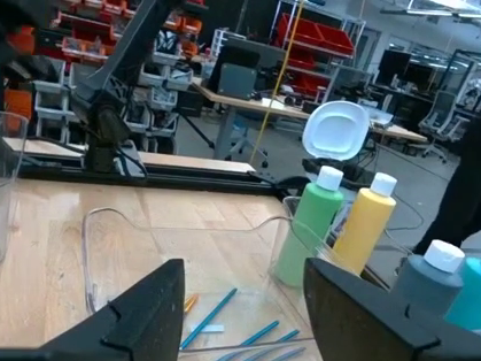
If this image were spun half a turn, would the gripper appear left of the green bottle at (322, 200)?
no

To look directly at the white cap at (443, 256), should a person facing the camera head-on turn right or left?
left

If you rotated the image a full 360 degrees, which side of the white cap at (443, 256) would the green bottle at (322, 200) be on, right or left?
left

